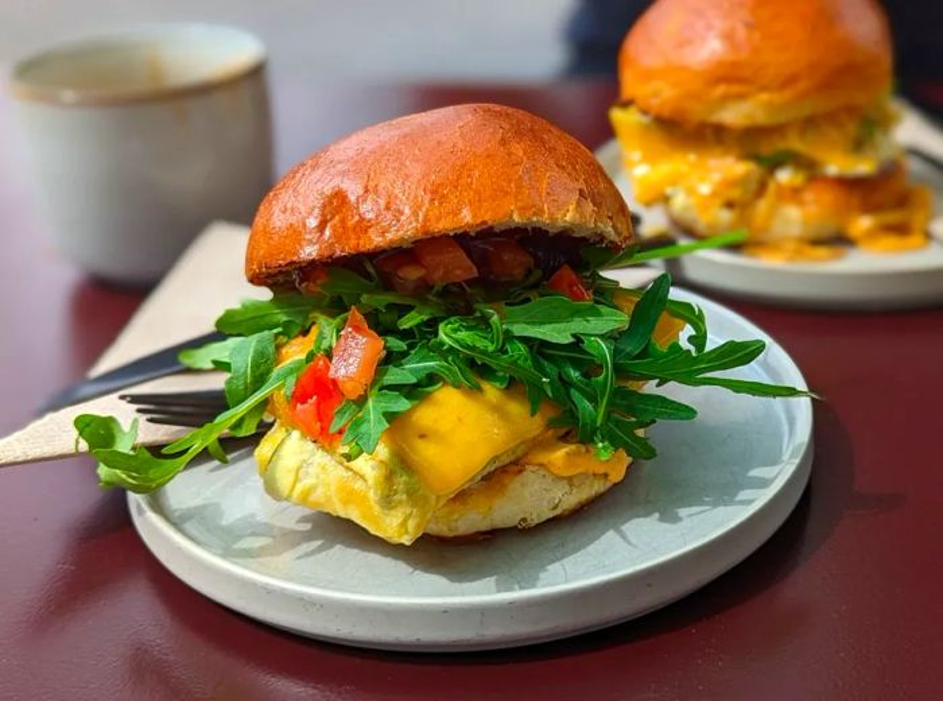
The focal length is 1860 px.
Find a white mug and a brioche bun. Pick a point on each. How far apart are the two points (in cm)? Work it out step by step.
White mug: at (146, 140), depth ≈ 70.6 cm
Brioche bun: at (434, 188), depth ≈ 48.9 cm
Offset across the image ≈ 12.0 cm
Depth offset = 70.6 - 48.9 = 21.7 cm
Straight-line distance = sqrt(offset across the image^2 + depth offset^2) = sqrt(12.0^2 + 21.7^2) = 24.8 cm
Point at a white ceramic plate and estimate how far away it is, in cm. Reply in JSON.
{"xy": [512, 566], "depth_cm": 49.0}
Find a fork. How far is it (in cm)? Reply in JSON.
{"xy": [178, 406], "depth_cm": 55.8}
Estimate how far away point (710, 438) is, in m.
0.544
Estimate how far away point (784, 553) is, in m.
0.508
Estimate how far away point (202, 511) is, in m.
0.523
